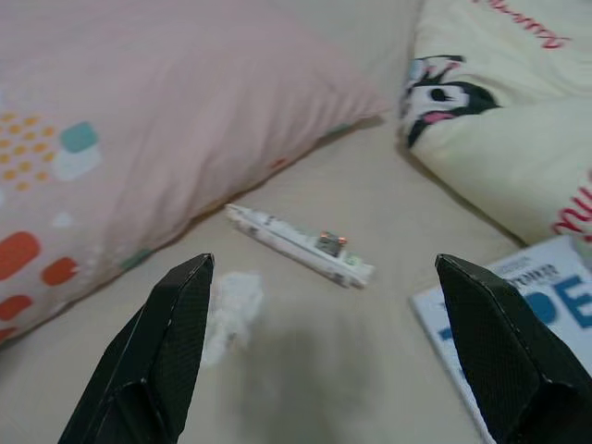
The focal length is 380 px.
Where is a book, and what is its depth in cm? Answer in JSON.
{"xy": [548, 272], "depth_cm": 31.3}
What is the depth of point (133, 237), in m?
0.306
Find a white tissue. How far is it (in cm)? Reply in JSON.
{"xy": [237, 301], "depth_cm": 31.8}
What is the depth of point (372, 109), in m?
0.408
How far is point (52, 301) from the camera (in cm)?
29.1
